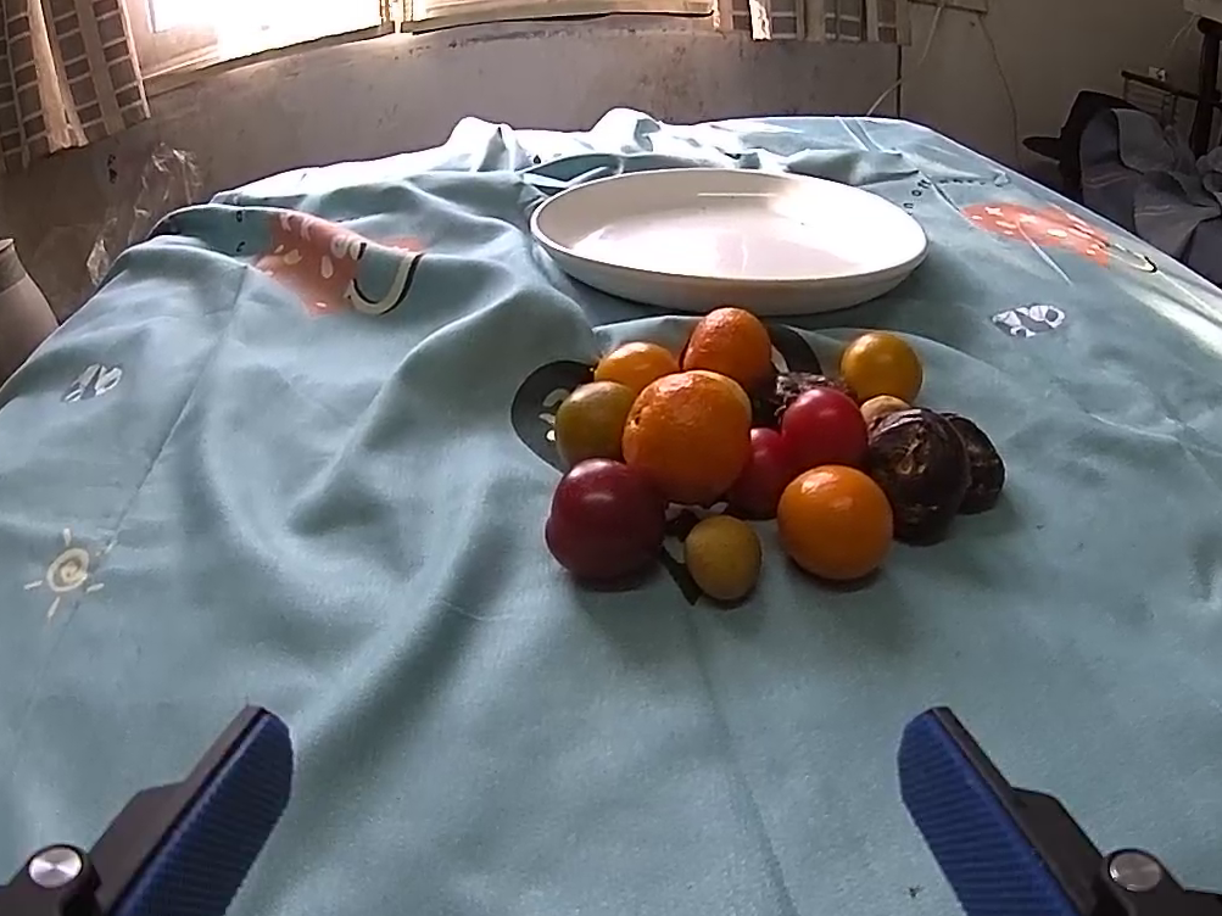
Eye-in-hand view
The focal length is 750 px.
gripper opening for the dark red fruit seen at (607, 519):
1.5 inches
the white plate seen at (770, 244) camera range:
19.2 inches
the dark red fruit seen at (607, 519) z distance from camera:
9.3 inches
